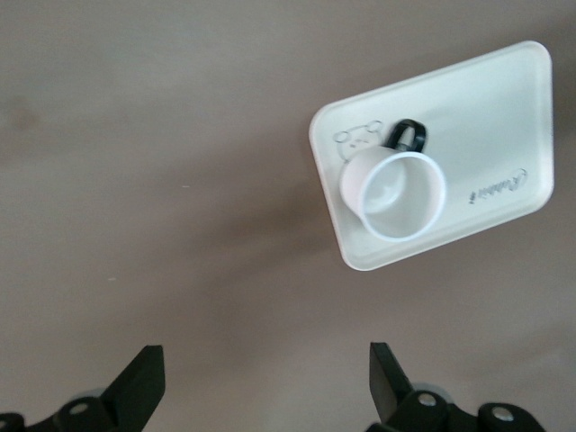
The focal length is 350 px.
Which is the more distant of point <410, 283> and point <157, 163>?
point <410, 283>

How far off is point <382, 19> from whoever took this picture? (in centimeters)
37.9

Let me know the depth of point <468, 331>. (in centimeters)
53.9

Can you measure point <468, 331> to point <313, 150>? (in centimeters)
38.0

